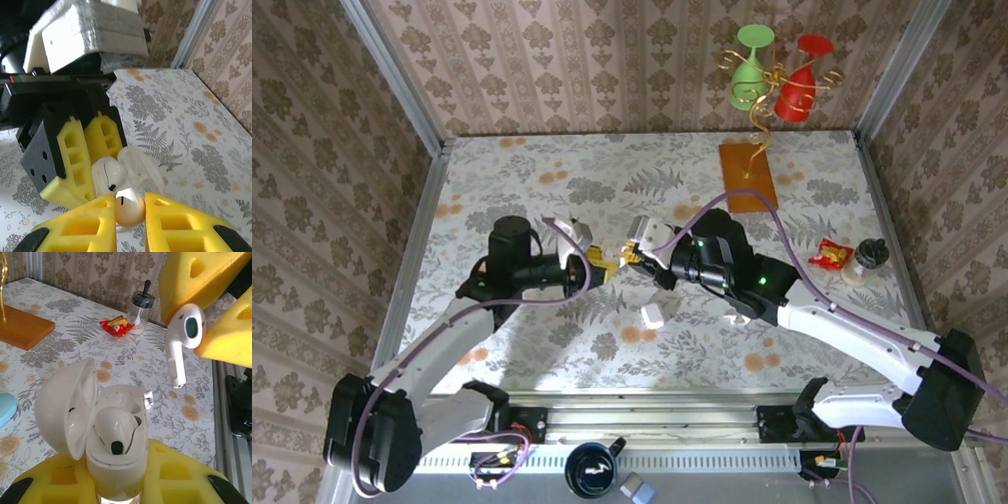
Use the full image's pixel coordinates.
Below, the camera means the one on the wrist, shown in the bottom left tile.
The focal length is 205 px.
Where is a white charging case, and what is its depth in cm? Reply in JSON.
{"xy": [120, 462], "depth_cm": 5.8}
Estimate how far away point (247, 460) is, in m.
0.368
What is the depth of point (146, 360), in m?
0.527
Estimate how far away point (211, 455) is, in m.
0.359
